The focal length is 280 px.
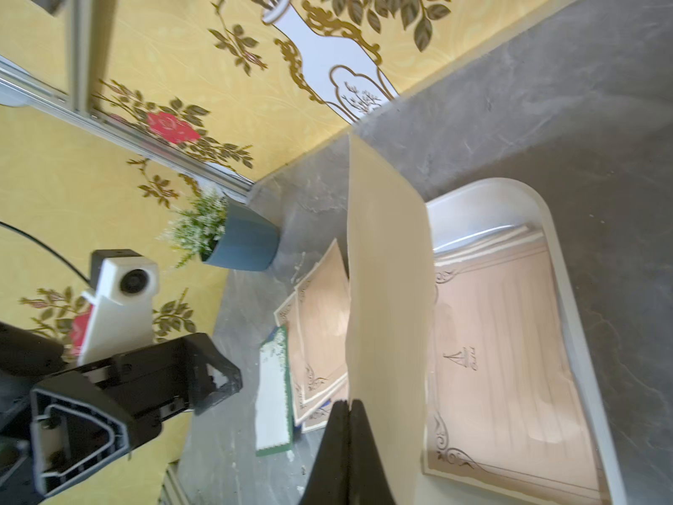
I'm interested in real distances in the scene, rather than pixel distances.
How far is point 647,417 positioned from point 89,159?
3.062 ft

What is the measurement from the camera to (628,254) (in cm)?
20.6

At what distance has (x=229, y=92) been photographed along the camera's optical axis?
1.784 feet

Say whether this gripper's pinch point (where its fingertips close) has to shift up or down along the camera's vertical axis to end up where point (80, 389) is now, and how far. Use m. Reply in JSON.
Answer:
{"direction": "down", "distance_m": 0.022}

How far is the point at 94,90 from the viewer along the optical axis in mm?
592

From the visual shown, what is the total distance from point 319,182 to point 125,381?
0.441 m

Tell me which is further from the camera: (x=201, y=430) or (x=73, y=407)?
(x=201, y=430)

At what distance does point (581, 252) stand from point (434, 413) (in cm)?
18.4

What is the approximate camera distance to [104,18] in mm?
438

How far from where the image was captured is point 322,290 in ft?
1.402

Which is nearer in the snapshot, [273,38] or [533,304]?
[533,304]

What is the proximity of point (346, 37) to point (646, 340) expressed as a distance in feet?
1.504

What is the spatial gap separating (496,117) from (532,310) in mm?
207

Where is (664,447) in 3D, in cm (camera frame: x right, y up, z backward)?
(20.2, -11.2, -16.9)

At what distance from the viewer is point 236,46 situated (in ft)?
1.489

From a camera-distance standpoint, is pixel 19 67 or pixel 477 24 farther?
pixel 19 67

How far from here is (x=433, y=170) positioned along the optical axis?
1.197ft

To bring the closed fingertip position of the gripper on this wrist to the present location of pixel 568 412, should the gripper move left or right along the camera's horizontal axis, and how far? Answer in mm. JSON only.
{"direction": "right", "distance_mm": 168}

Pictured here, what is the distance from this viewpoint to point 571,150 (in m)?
0.255

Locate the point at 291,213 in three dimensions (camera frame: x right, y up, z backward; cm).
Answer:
(-9.4, 7.8, -61.3)

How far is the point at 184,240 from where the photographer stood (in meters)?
0.526

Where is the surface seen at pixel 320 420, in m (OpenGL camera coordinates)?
(-0.020, -0.210, -0.380)

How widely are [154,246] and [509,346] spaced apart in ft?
2.530

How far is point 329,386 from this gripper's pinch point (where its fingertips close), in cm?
28.4

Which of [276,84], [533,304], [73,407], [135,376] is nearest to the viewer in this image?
[73,407]

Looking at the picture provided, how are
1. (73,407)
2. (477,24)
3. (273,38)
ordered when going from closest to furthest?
(73,407)
(477,24)
(273,38)

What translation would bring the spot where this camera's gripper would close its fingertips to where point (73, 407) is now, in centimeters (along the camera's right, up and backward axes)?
(-15.2, -3.1, -6.9)
